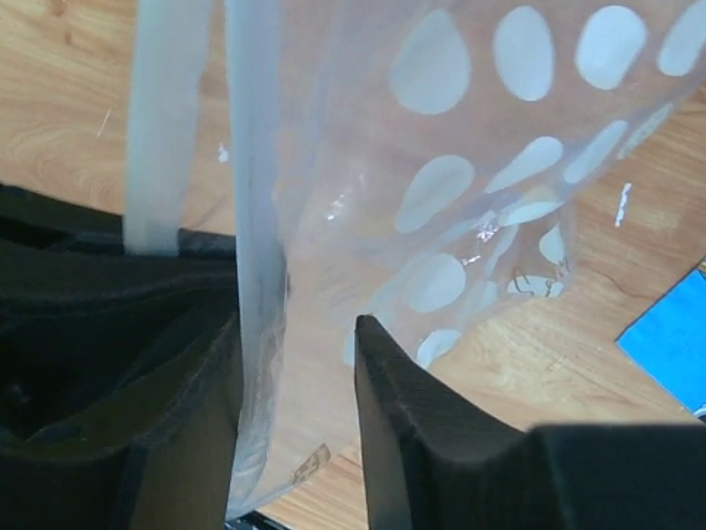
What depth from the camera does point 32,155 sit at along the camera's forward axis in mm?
407

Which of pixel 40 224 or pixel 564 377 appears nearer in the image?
pixel 40 224

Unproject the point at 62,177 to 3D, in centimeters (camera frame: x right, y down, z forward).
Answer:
(-21.4, -6.4, 40.5)

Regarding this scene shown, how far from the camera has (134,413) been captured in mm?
82

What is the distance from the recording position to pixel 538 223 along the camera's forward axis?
1.144 feet

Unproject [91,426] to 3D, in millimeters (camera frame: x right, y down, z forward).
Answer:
(-35, 22, 75)

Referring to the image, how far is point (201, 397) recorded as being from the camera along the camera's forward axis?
0.10m

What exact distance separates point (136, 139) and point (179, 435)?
0.06 metres

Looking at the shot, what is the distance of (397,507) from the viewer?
0.238 ft

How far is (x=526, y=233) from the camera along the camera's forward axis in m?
0.35

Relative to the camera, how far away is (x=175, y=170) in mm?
125

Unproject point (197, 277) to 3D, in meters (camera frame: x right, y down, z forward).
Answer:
(-0.039, 0.003, 0.139)

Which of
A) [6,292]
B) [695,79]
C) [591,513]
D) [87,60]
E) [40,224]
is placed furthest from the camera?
[87,60]

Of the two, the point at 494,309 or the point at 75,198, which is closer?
the point at 494,309

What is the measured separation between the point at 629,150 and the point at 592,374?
0.448 ft

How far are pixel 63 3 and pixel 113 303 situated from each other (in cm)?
36.9

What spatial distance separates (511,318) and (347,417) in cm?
12.5

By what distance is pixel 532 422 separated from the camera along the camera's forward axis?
0.37m

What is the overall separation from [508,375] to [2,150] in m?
0.40

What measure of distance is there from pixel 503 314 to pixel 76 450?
0.33 m

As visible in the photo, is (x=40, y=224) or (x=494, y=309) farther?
(x=494, y=309)

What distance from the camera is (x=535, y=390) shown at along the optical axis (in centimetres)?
36.5

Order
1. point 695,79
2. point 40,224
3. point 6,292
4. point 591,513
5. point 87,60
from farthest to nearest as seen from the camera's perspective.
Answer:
point 87,60 > point 695,79 > point 40,224 > point 6,292 > point 591,513
